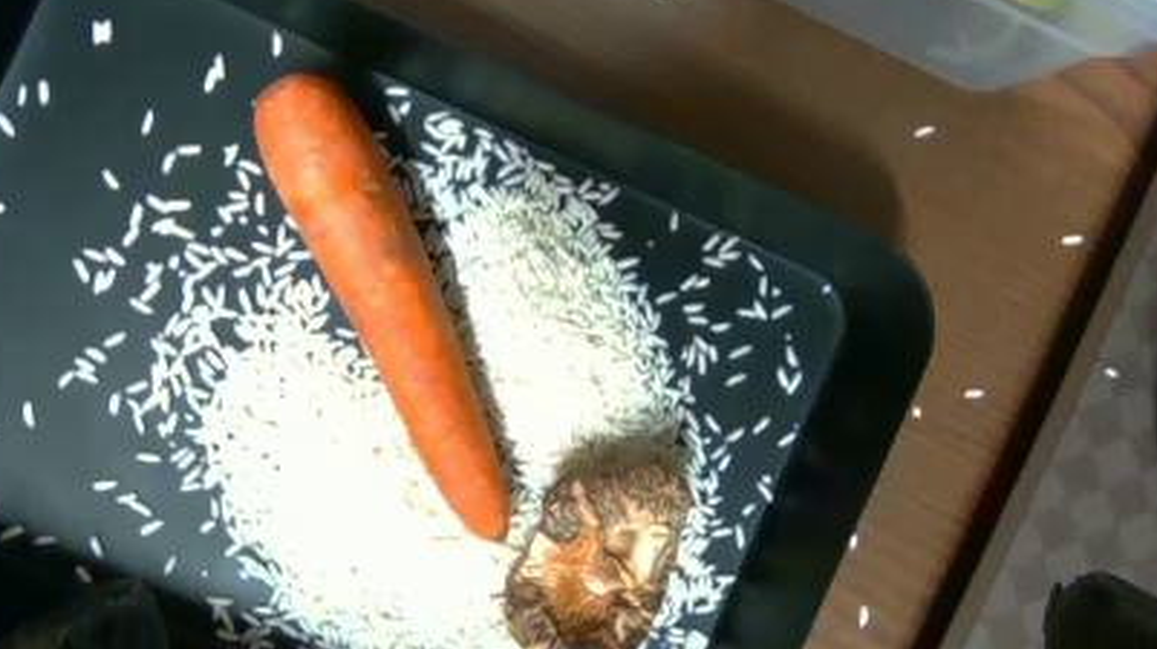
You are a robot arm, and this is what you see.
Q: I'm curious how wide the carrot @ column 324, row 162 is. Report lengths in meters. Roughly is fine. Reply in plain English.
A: The estimated width of the carrot @ column 324, row 162 is 0.02 m.
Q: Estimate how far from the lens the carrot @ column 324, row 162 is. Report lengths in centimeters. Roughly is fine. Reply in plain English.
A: The z-distance from the camera to the carrot @ column 324, row 162 is 24 cm.
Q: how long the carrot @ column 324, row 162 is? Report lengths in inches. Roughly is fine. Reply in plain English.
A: The longest measurement of the carrot @ column 324, row 162 is around 5 in.
